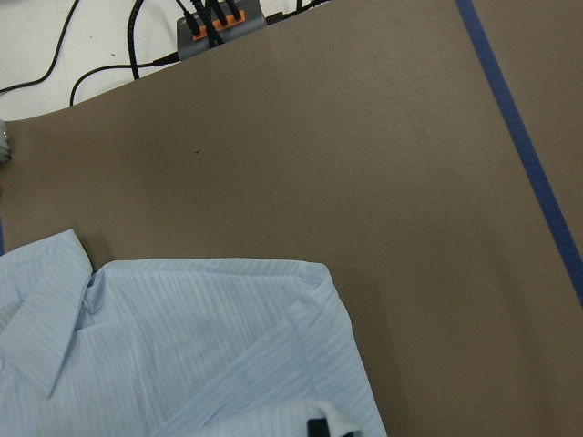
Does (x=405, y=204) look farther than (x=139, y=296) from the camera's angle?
No

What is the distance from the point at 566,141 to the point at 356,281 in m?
0.16

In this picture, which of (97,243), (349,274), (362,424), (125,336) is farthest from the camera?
(97,243)

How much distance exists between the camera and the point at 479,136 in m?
0.28

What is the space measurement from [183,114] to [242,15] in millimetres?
156

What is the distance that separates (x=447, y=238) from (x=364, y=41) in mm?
155

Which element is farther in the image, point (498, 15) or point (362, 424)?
point (498, 15)

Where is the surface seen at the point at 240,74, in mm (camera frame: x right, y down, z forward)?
(-40, -111, 327)

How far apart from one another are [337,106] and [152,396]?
0.24 metres

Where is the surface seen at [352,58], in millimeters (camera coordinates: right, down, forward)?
(44, -116, 309)

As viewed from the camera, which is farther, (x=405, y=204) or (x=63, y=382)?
(x=63, y=382)

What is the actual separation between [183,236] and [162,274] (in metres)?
0.03

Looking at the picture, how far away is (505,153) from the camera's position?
0.27 m

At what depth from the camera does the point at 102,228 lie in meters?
0.33

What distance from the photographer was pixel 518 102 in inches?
10.89

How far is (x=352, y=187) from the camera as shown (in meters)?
0.29

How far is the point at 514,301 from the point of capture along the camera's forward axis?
25.5 cm

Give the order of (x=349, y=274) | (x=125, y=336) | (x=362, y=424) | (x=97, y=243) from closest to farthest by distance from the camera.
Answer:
(x=362, y=424), (x=349, y=274), (x=125, y=336), (x=97, y=243)

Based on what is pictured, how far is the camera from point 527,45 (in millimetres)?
282

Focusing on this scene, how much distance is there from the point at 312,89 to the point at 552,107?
0.524 feet

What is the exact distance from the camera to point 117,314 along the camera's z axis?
0.31 metres

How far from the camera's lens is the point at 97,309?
0.31 m

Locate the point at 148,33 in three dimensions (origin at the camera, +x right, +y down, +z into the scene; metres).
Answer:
(-0.167, -0.212, 0.485)
